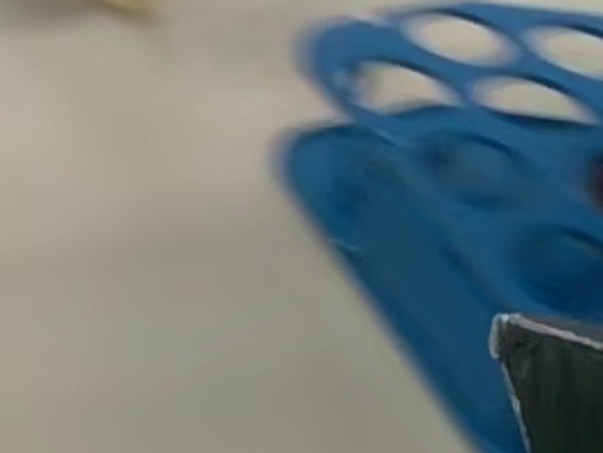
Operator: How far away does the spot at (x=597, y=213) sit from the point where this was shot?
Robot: 222 millimeters
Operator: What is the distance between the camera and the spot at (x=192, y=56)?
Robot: 312 millimeters
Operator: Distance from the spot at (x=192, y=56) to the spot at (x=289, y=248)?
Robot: 90 millimeters
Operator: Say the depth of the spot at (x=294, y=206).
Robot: 270 millimeters
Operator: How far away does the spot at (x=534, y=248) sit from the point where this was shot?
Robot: 216 millimeters
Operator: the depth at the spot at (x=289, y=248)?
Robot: 258 millimeters
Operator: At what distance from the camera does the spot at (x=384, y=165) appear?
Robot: 225 millimeters
